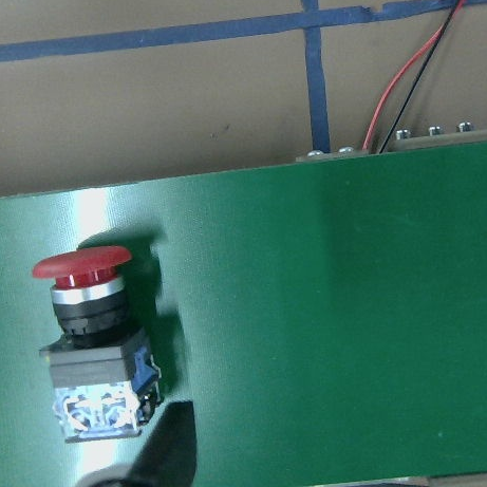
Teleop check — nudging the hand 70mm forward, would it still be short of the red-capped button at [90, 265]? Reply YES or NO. NO
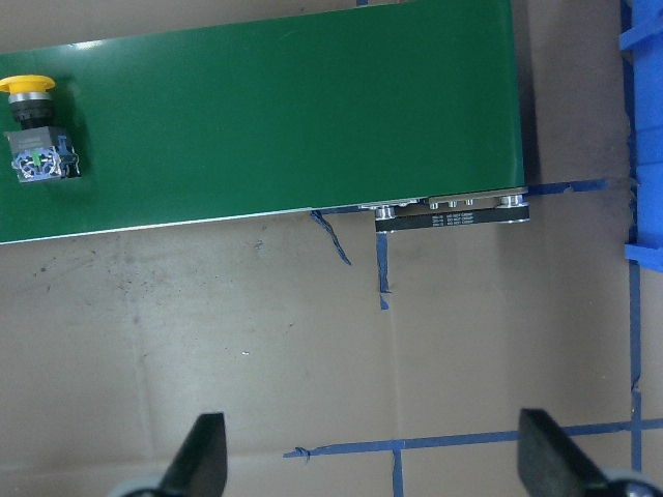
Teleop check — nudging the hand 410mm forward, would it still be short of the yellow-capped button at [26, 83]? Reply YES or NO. NO
